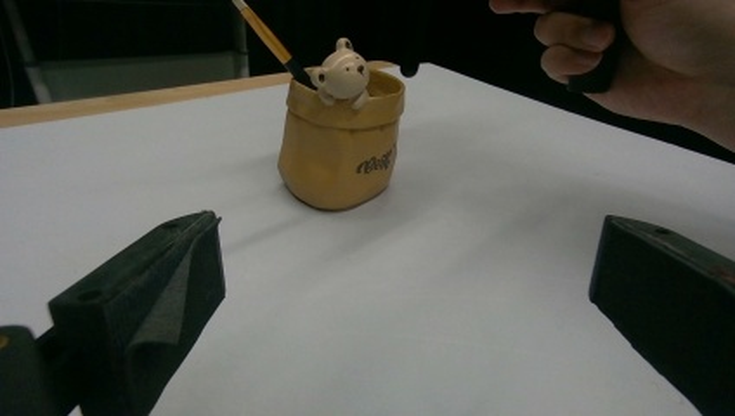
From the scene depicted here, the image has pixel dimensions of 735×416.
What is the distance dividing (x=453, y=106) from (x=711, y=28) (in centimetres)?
30.4

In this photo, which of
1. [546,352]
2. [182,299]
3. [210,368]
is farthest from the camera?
[546,352]

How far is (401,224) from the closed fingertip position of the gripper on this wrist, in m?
0.143

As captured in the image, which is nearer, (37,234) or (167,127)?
(37,234)

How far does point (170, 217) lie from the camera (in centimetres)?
23.2

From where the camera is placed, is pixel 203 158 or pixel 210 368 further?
pixel 203 158

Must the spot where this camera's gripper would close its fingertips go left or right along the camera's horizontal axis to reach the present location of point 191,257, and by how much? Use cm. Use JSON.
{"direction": "left", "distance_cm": 4.5}

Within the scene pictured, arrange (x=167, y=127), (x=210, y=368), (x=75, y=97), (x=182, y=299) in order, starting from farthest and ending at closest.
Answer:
(x=75, y=97)
(x=167, y=127)
(x=210, y=368)
(x=182, y=299)

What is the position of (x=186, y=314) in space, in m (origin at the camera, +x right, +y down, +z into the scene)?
(-0.036, 0.021, 0.075)

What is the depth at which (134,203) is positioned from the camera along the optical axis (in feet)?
0.780

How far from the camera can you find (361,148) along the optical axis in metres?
0.236

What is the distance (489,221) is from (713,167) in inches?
13.15

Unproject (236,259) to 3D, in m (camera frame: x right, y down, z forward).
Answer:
(-0.073, 0.028, 0.209)

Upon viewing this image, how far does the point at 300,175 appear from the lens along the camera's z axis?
9.71 inches

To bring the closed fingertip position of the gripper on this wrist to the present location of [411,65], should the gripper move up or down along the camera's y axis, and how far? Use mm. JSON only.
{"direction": "up", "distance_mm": 99}

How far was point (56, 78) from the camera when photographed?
1.288 meters

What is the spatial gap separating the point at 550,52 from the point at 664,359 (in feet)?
0.713

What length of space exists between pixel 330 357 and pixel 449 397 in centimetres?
5.4

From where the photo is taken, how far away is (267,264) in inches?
8.23

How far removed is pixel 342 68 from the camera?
0.656 feet

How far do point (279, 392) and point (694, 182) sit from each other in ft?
1.435

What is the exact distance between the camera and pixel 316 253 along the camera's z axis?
221 mm

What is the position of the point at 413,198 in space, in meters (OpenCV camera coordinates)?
(0.034, -0.008, 0.285)

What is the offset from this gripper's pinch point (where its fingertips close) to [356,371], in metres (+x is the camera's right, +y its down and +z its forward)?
(-0.015, 0.063, 0.049)

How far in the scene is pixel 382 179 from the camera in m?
0.267

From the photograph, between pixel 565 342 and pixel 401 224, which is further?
pixel 401 224

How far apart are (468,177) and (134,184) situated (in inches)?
10.07
